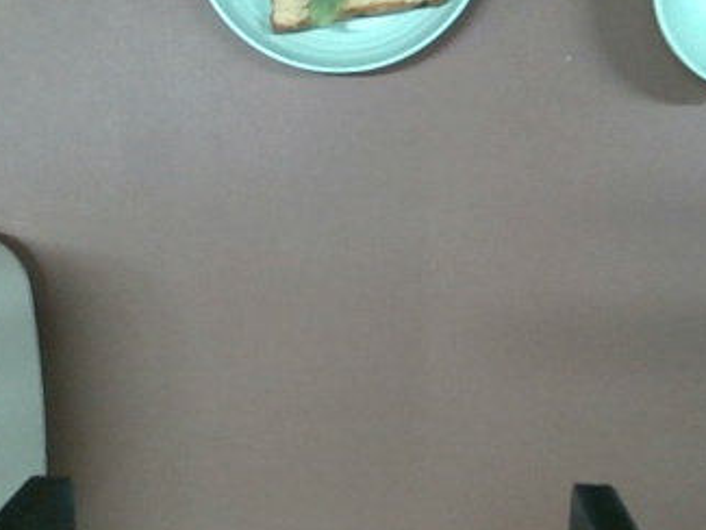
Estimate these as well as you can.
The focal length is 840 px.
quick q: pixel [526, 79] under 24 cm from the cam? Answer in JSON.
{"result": false}
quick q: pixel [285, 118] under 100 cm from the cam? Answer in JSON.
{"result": true}
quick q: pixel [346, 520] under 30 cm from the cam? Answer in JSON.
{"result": false}
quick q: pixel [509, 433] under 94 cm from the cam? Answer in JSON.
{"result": true}
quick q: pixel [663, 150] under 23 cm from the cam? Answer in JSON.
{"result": false}
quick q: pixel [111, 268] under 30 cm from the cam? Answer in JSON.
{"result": false}
